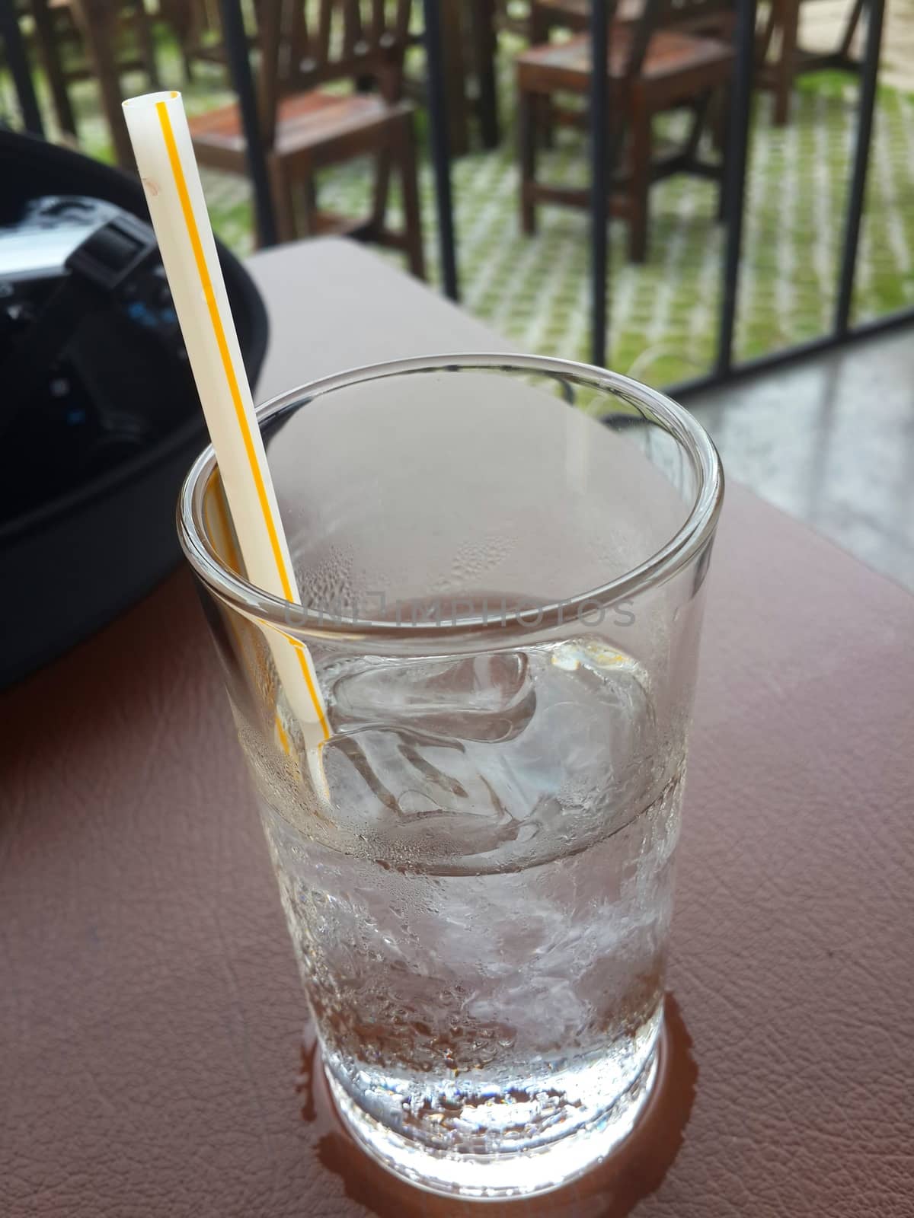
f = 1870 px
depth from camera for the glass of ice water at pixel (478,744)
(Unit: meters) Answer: ~0.298 meters
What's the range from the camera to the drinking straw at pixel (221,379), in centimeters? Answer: ~26.1 centimeters
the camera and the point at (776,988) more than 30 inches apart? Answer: No
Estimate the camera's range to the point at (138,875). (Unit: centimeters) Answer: ~36.4 centimeters
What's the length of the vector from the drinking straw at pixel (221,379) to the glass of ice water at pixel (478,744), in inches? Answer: ~2.9 inches
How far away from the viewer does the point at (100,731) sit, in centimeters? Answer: ~39.8 centimeters
